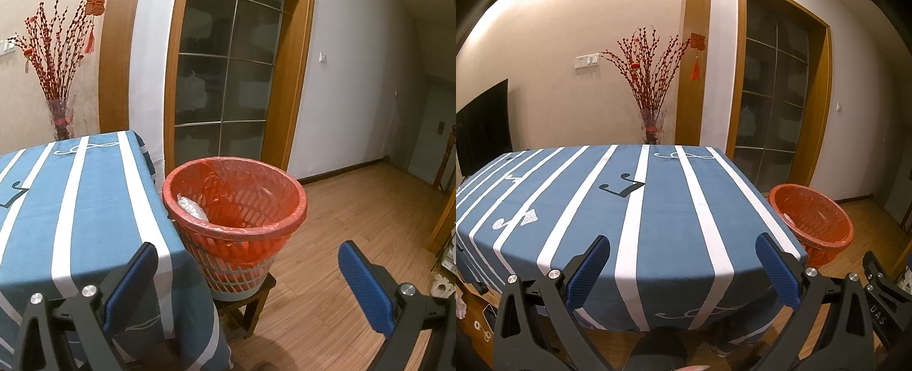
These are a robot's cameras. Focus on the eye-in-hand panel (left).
the surface at (418, 133) depth value - 125.4 inches.
depth at the red plastic bag at (235, 201) - 23.0 inches.
the surface at (187, 296) depth (from camera) - 11.3 inches.
